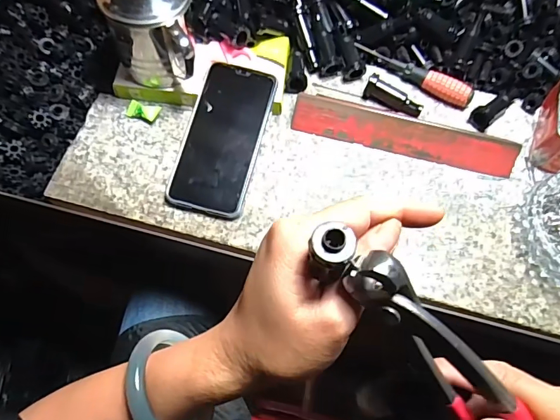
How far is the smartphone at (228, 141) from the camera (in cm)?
41.7
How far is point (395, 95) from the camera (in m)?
0.446
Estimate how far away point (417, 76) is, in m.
0.455
